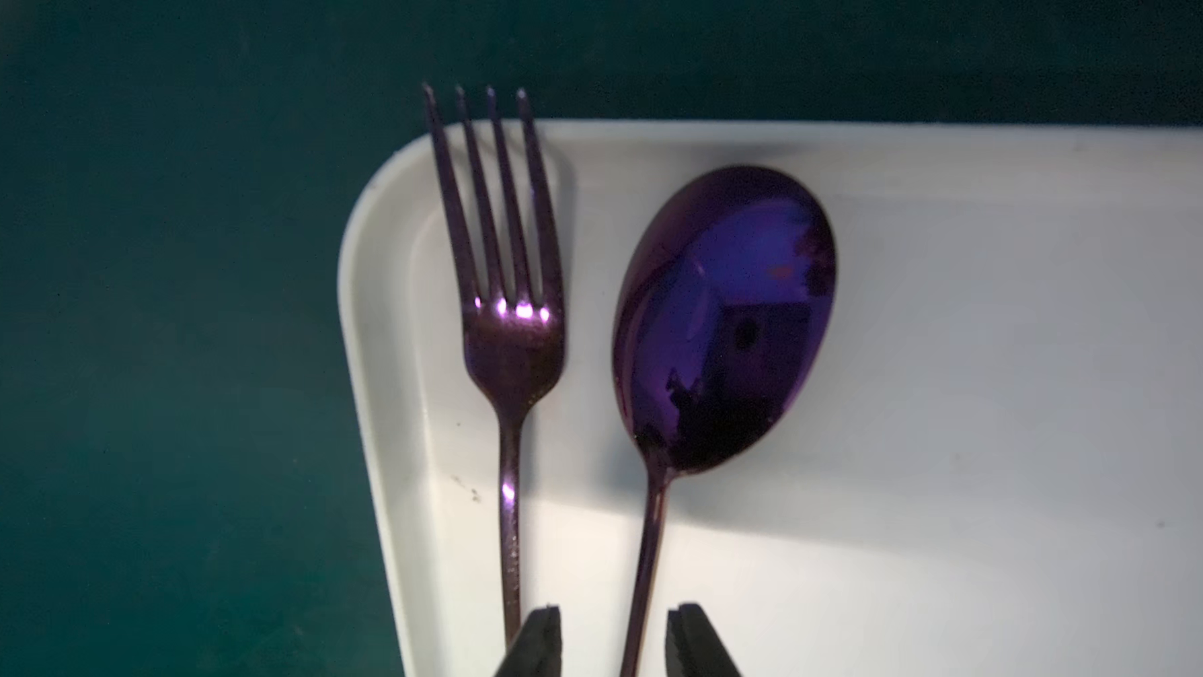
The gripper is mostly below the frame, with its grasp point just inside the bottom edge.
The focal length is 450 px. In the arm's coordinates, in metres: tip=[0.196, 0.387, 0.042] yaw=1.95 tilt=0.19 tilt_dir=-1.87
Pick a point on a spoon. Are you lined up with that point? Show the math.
Spoon: at (728, 284)
Spot straight below the gripper: (637, 563)
Error right in the picture ≈ 0.015 m
Error up in the picture ≈ 0.070 m
Picture right, in the arm's axes = (cos(yaw), sin(yaw)) = (cos(1.95), sin(1.95)) = (-0.370, 0.929)
Picture up, in the arm's axes = (-sin(yaw), cos(yaw)) = (-0.929, -0.370)
Move = error right × picture right + error up × picture up = 0.015 × (-0.370, 0.929) + 0.070 × (-0.929, -0.370) = (-0.071, -0.012) m
Goal = tip + move = (0.196, 0.387) + (-0.071, -0.012) = (0.125, 0.375) m
Length of the move = √((-0.071)² + (-0.012)²) = 0.072 m
Lined up (within 0.02 m)? 0.072 ≥ 0.02, so no
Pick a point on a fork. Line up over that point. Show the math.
Fork: at (513, 326)
Spot straight below the gripper: (637, 563)
Error right in the picture ≈ -0.029 m
Error up in the picture ≈ 0.059 m
Picture right, in the arm's axes = (cos(yaw), sin(yaw)) = (cos(1.95), sin(1.95)) = (-0.370, 0.929)
Picture up, in the arm's axes = (-sin(yaw), cos(yaw)) = (-0.929, -0.370)
Move = error right × picture right + error up × picture up = -0.029 × (-0.370, 0.929) + 0.059 × (-0.929, -0.370) = (-0.044, -0.049) m
Goal = tip + move = (0.196, 0.387) + (-0.044, -0.049) = (0.152, 0.338) m
Length of the move = √((-0.044)² + (-0.049)²) = 0.066 m
Already lined up (within 0.02 m)? 0.066 ≥ 0.02, so no
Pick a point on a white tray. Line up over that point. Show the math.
White tray: at (961, 564)
Spot straight below the gripper: (637, 563)
Error right in the picture ≈ 0.078 m
Error up in the picture ≈ 0.008 m
Picture right, in the arm's axes = (cos(yaw), sin(yaw)) = (cos(1.95), sin(1.95)) = (-0.370, 0.929)
Picture up, in the arm's axes = (-sin(yaw), cos(yaw)) = (-0.929, -0.370)
Move = error right × picture right + error up × picture up = 0.078 × (-0.370, 0.929) + 0.008 × (-0.929, -0.370) = (-0.036, 0.070) m
Goal = tip + move = (0.196, 0.387) + (-0.036, 0.070) = (0.160, 0.457) m
Length of the move = √((-0.036)² + 0.070²) = 0.079 m
Already lined up (within 0.02 m)? 0.079 ≥ 0.02, so no
